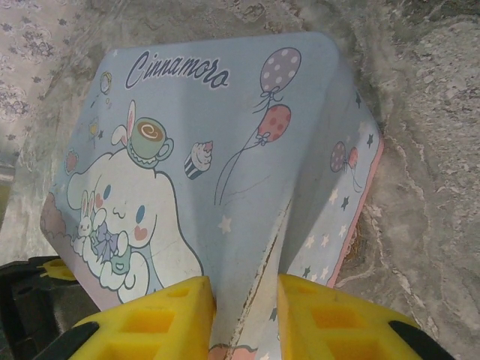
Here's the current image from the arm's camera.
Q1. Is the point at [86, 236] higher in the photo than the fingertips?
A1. yes

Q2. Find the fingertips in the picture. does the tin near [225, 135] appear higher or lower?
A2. higher

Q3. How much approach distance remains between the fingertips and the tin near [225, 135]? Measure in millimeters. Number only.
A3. 30

